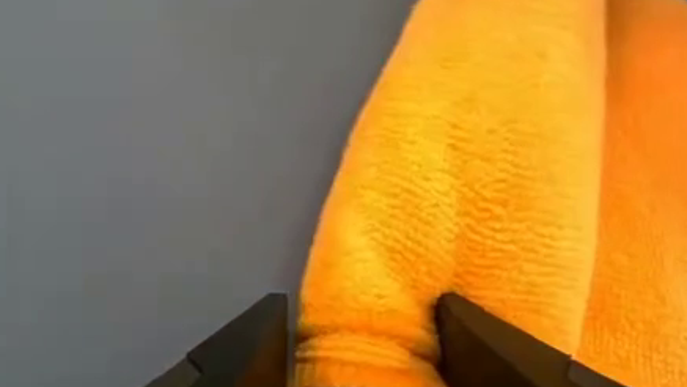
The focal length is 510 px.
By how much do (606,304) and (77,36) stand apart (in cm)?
14.2

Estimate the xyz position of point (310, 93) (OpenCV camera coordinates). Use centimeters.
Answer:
(-0.8, -2.4, 12.5)

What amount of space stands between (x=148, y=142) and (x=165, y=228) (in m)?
0.021

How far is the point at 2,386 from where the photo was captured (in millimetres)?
86

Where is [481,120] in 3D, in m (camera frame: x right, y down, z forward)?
(0.030, -0.016, 0.117)

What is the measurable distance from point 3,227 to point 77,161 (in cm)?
2.0

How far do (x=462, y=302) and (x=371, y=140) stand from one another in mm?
39

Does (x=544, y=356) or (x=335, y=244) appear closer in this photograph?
(x=544, y=356)

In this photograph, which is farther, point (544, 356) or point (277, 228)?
point (277, 228)

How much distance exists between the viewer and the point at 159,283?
99mm

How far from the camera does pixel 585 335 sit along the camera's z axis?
12.2cm

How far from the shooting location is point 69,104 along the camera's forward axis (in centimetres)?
11.1

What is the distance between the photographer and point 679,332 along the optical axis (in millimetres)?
126

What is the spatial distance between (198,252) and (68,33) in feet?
0.208

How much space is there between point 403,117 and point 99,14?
0.254 ft

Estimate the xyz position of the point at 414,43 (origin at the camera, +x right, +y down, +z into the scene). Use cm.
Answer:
(1.6, -3.5, 12.4)

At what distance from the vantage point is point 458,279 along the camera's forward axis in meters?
0.107

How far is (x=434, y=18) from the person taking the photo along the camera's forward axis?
12.6 centimetres

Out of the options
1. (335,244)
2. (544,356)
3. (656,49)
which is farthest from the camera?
(656,49)

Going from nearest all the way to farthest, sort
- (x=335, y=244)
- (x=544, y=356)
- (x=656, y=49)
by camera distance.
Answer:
(x=544, y=356) → (x=335, y=244) → (x=656, y=49)

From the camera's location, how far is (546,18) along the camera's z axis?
126 millimetres

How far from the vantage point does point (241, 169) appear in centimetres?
11.3

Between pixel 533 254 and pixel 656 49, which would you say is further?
pixel 656 49
